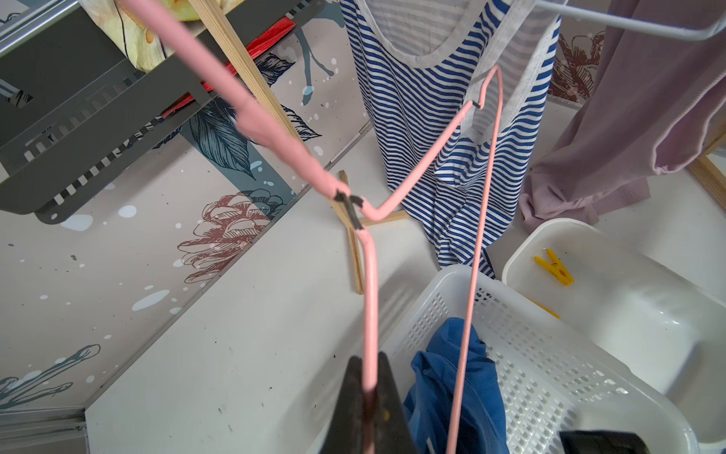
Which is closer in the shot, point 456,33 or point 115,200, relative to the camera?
point 456,33

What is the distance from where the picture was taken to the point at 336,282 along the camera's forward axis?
49.6cm

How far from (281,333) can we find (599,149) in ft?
1.856

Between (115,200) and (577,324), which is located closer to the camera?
(577,324)

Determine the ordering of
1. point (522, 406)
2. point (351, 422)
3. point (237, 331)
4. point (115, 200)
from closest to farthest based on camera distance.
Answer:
point (351, 422) < point (522, 406) < point (115, 200) < point (237, 331)

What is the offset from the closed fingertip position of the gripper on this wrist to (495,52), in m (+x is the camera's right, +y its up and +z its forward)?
(0.101, 0.170, 0.097)

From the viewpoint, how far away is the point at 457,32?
219 millimetres

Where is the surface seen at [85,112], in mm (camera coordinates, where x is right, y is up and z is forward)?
(-317, 117, 292)

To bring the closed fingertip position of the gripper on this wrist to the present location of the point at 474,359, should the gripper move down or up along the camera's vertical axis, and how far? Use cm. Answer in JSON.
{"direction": "down", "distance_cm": 12.6}

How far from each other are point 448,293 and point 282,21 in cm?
39.1

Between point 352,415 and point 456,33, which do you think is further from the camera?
point 456,33

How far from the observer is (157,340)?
54.2 cm

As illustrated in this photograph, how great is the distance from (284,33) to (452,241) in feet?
1.215

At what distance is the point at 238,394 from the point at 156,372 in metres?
0.201

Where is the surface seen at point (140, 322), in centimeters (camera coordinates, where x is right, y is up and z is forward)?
(-47.1, -20.0, 54.4)

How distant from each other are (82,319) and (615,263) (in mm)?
887

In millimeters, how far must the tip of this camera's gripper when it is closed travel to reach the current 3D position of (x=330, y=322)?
393

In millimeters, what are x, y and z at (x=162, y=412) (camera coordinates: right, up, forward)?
(-365, -329, 468)

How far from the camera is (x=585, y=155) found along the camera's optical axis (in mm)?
360

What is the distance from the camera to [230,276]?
569mm

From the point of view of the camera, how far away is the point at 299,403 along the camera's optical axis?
41.7 cm

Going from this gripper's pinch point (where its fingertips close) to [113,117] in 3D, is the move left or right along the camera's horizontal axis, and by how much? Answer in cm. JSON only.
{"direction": "left", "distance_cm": 22.9}

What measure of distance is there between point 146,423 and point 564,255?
0.784 m

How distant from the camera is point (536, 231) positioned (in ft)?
1.246

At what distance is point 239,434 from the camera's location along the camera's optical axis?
0.419 meters

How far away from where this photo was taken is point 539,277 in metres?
0.407

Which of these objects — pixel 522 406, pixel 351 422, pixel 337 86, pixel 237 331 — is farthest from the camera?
pixel 337 86
